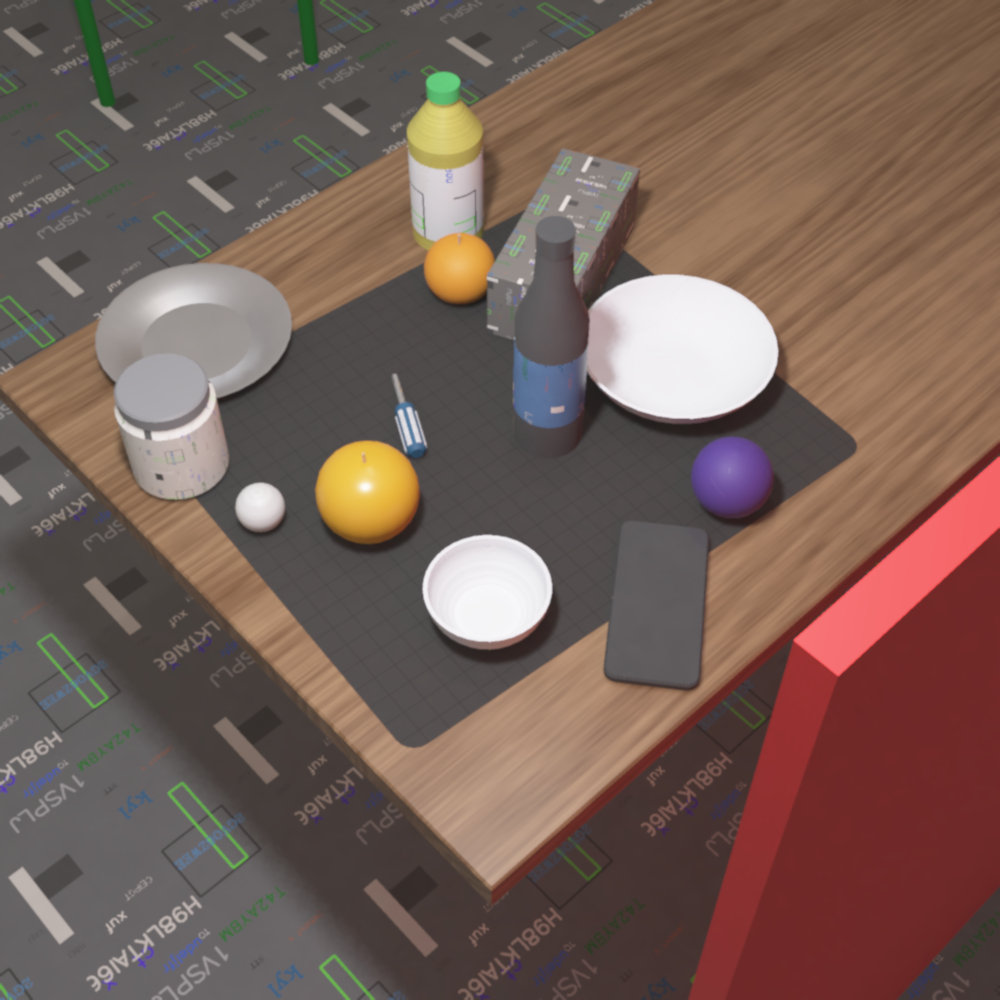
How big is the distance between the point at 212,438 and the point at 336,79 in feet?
5.459

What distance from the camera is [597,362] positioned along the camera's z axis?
129.5cm

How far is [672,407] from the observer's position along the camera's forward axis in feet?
4.213

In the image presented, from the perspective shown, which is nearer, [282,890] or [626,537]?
[626,537]

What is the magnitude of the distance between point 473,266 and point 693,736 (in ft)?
2.560

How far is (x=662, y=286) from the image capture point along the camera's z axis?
1.332m

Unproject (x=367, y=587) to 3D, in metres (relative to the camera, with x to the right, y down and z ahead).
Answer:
(-0.106, 0.070, 1.171)

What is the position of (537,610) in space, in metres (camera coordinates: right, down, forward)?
(0.029, 0.086, 1.135)

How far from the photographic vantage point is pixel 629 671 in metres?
1.113

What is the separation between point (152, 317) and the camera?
1350 mm

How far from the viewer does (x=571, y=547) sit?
47.06 inches

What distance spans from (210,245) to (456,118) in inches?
46.82

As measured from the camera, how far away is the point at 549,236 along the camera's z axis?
1.085m

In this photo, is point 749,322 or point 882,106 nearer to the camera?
point 749,322

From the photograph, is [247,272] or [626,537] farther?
[247,272]

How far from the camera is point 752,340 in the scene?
1305 mm

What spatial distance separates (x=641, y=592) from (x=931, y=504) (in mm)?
271
